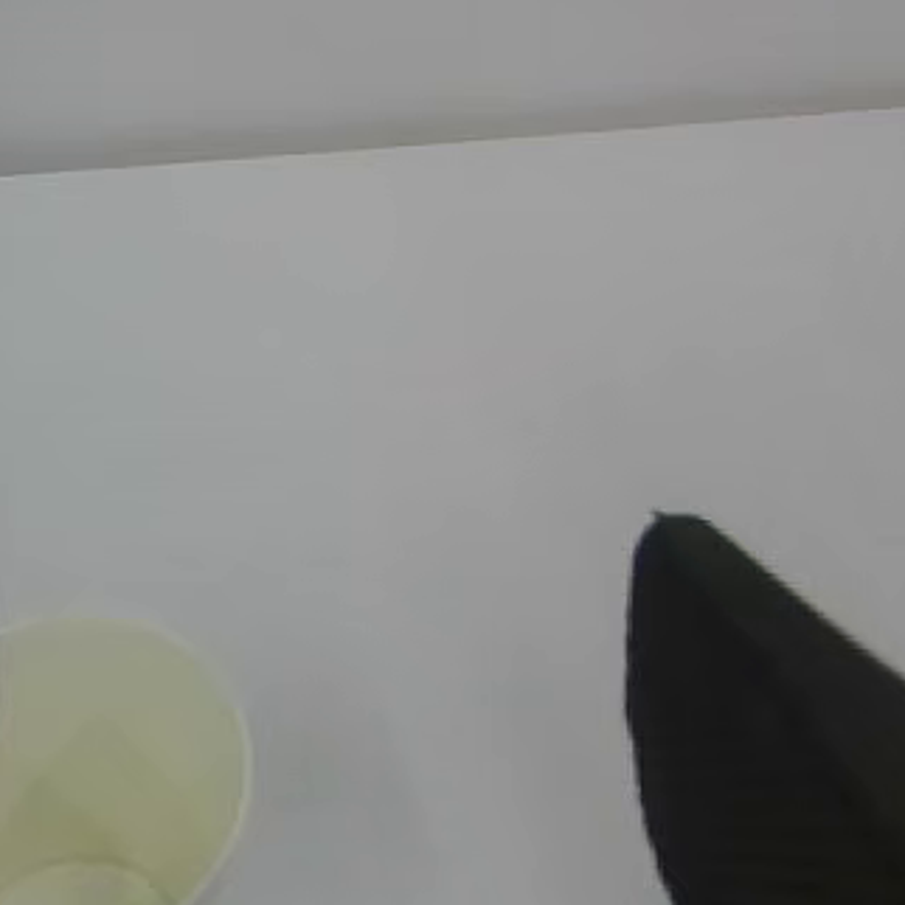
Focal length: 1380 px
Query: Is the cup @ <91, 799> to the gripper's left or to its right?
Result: Left
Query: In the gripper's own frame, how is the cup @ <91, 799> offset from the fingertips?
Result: 4.7cm left, 15.4cm down, 14.8cm forward
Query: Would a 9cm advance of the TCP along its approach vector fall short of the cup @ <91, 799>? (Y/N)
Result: Y
